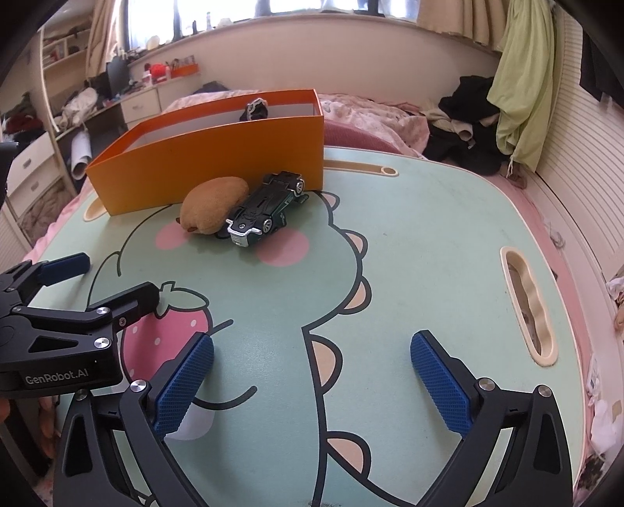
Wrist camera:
Which sits closer to the camera, the point at (227,337) or the point at (305,184), in this frame? -> the point at (227,337)
depth from camera for the point at (282,377)
No need to be exact. -> around 10 centimetres
Can you measure the point at (305,184) to the point at (288,274)? No need to be exact. -> around 9 centimetres
How far is the point at (386,71) to the point at (282,377)? No need to be exact. -> around 144 centimetres
